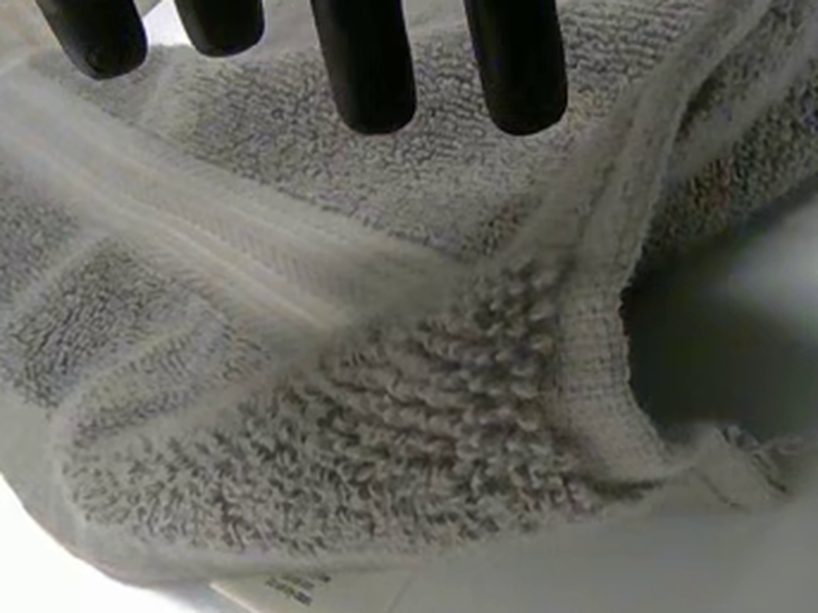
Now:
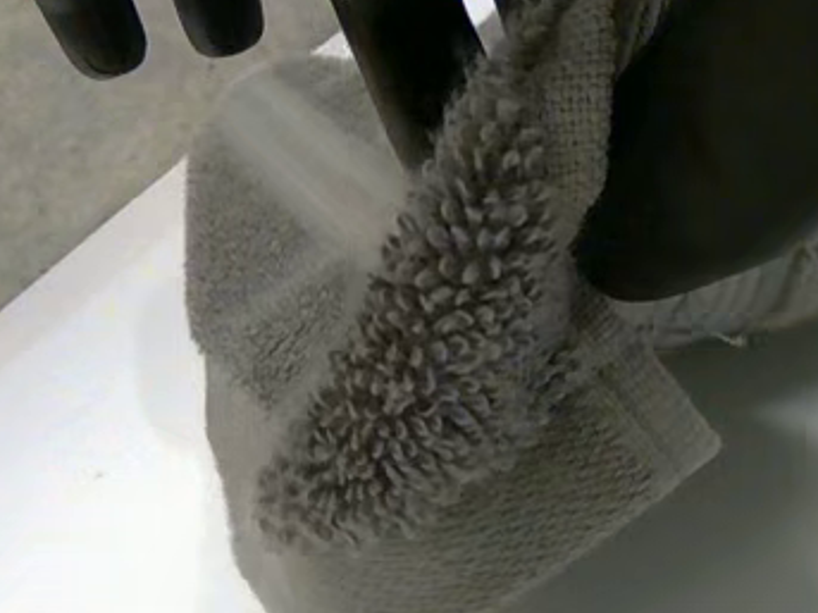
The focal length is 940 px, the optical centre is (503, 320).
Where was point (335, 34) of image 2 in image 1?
hidden
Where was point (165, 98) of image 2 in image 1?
out of view
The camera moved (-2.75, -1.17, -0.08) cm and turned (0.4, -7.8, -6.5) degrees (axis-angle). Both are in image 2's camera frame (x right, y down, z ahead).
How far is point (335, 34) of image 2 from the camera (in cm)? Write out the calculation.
Match in image 1: hidden, so can't triangulate
Estimated depth ≈ 70.9 cm
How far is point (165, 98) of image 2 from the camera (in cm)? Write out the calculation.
Match in image 1: out of view, so can't triangulate
Estimated depth ≈ 66.3 cm
